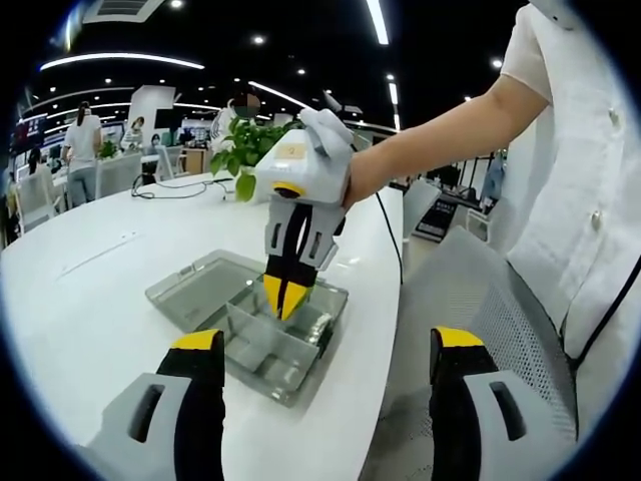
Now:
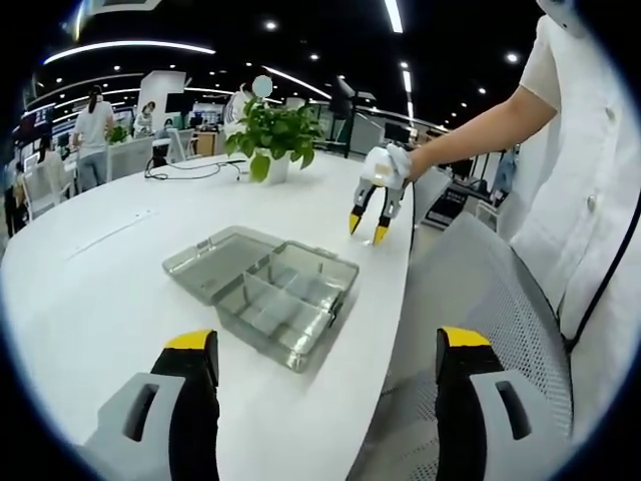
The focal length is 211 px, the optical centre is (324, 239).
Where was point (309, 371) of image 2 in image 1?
[299, 405]
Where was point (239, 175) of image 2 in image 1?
[225, 195]
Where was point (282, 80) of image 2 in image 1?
[270, 96]
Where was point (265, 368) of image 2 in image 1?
[254, 401]
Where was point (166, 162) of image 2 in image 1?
[155, 180]
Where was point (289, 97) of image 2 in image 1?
[277, 113]
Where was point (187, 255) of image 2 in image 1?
[171, 282]
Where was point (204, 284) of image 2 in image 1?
[188, 313]
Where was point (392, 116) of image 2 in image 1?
[379, 129]
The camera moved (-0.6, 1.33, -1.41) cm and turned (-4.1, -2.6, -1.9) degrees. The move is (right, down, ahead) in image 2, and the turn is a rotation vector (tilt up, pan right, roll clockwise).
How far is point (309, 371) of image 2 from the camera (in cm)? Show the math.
In image 1: (299, 405)
Lens distortion: too large to triangulate
Depth by eye ≈ 18.8 cm
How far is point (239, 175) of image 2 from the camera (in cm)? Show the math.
In image 1: (225, 195)
Lens distortion: too large to triangulate
Depth by eye ≈ 77.4 cm
